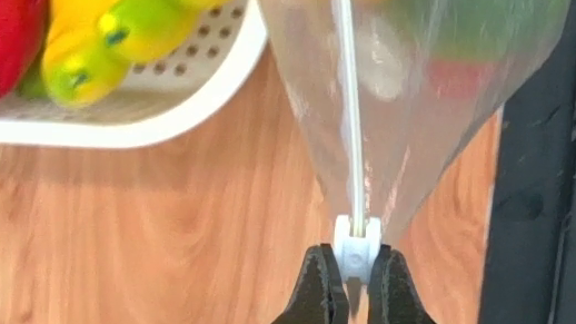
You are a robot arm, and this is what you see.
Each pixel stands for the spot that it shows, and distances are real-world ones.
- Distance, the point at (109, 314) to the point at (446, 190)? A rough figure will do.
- 20 centimeters
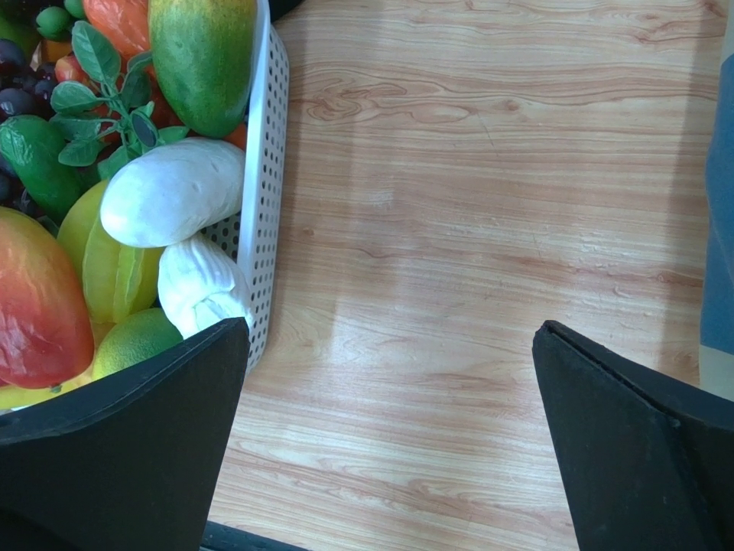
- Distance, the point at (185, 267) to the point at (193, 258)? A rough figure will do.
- 1 centimeter
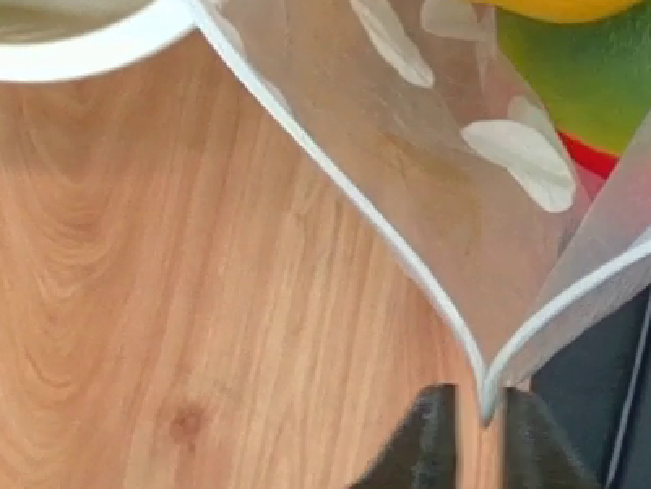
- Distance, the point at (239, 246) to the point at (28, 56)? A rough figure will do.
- 11 centimeters
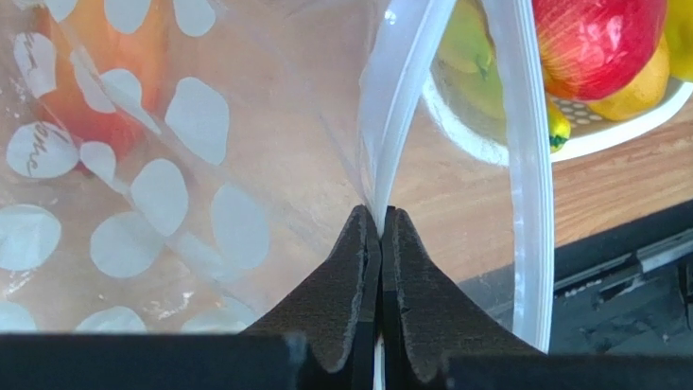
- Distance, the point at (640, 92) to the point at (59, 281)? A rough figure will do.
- 32 centimeters
